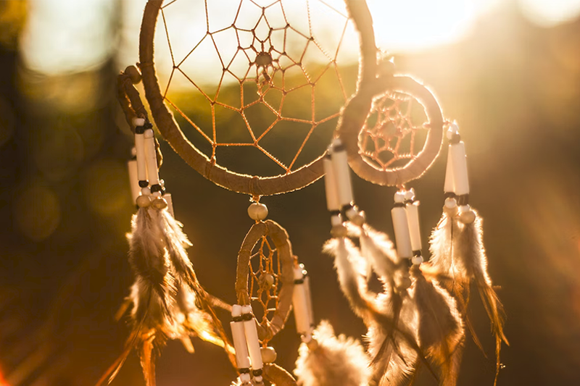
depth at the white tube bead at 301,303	33.8 centimeters
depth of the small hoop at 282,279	34.3 centimeters
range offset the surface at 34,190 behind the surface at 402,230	16.8 centimeters
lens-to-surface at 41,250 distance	48.2 centimeters
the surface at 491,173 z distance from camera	49.8 centimeters
